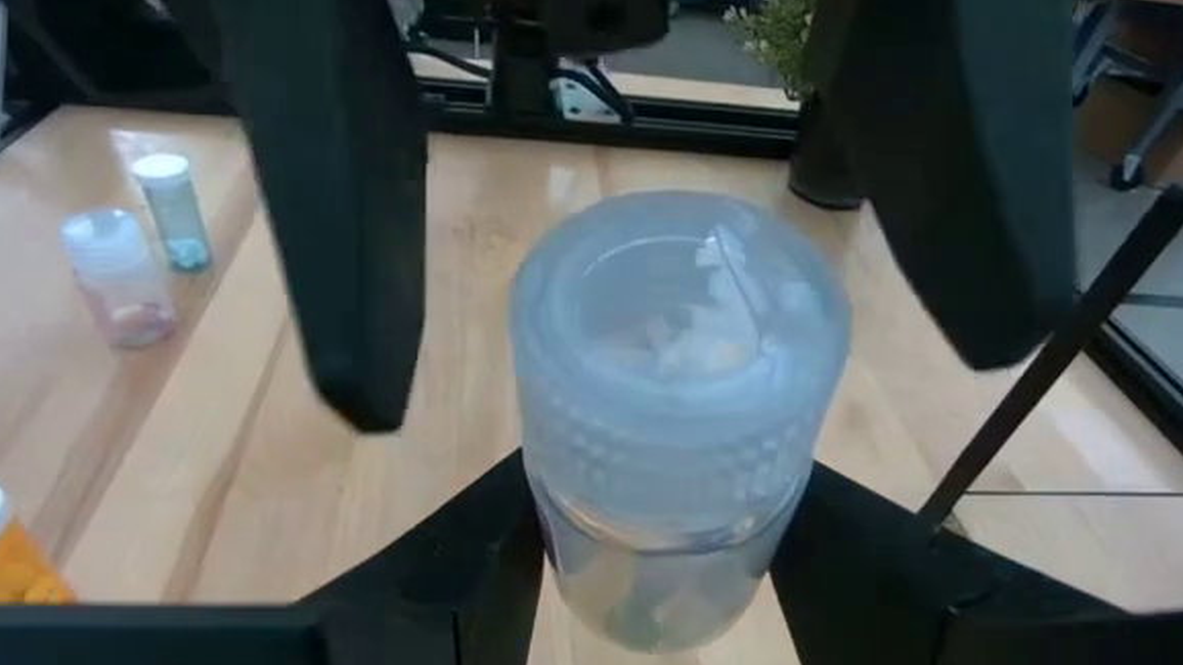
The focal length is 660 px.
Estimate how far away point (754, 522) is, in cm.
6.8
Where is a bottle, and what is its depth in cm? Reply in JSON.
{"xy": [119, 279], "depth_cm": 30.6}
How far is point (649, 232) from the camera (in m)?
0.07
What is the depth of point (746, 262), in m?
0.06
